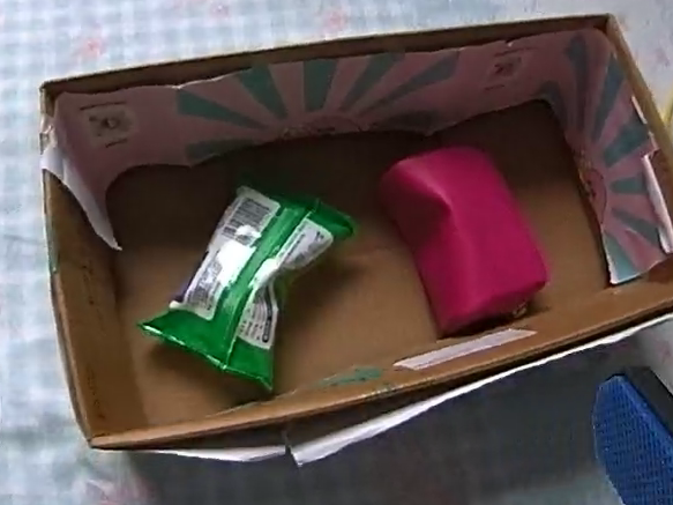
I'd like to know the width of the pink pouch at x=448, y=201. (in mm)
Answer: Something like 65 millimeters.
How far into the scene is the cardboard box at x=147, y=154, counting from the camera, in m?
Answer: Approximately 0.401 meters.
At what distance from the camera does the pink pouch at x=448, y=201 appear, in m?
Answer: Depth: 0.377 meters.
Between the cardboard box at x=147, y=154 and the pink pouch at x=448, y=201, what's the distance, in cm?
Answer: ~17.1 centimeters
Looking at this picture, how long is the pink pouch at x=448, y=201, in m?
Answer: Looks like 0.099 meters.
